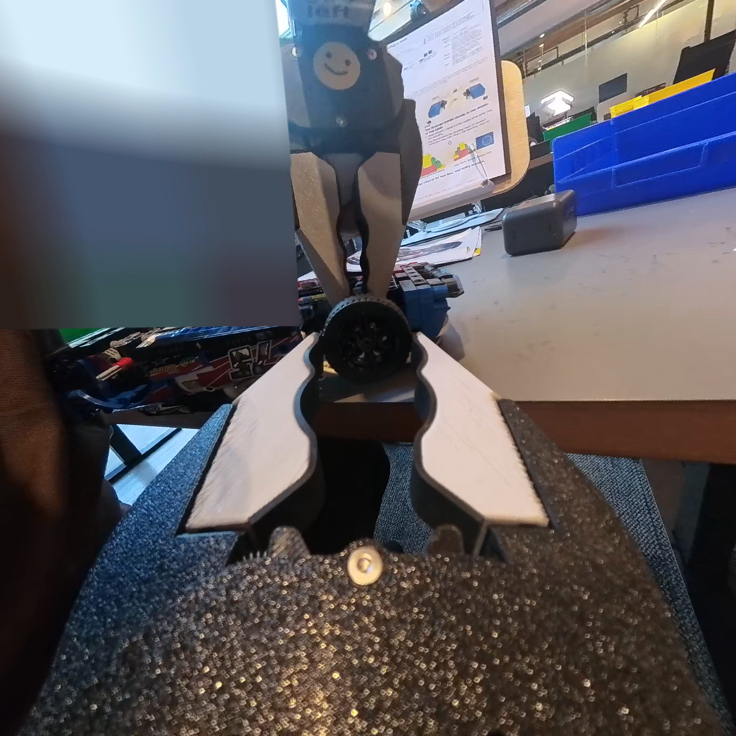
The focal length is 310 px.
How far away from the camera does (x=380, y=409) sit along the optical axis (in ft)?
0.606

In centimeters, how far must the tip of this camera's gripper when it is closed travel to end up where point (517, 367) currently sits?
8.5

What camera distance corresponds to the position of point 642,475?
0.775 m

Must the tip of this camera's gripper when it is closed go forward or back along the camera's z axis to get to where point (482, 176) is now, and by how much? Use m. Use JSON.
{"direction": "forward", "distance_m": 0.428}

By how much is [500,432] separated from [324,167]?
16.7 cm

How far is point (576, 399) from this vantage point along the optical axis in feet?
0.440

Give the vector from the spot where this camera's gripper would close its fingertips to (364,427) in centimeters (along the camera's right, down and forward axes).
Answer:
(-0.2, 5.2, 4.5)

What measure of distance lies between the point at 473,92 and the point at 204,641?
0.814m

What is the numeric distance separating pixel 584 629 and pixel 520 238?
377 millimetres

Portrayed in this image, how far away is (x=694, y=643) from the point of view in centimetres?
50.7

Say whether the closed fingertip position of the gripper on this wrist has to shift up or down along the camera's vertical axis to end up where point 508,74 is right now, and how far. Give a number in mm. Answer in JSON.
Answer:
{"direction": "up", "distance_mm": 518}

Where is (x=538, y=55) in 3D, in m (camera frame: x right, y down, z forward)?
(2.616, -4.805, 4.741)

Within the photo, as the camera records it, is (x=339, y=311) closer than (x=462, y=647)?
No

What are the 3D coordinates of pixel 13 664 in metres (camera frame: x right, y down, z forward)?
(-0.146, 0.122, 0.127)

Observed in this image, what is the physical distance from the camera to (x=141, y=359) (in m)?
0.200

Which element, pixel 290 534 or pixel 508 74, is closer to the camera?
pixel 290 534

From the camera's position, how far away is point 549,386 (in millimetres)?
148

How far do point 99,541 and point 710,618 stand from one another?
2.867 feet

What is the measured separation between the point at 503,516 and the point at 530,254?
361 mm

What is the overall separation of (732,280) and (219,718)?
0.914 ft

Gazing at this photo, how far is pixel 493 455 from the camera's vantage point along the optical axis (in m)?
0.077

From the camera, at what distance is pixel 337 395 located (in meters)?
0.205

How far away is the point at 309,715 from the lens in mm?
37

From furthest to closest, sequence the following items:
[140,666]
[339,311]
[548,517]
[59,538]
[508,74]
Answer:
[508,74], [59,538], [339,311], [548,517], [140,666]

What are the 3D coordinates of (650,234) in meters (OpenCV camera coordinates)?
(0.256, -0.121, 0.280)

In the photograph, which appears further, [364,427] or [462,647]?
[364,427]

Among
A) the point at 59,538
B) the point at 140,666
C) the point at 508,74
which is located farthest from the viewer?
the point at 508,74
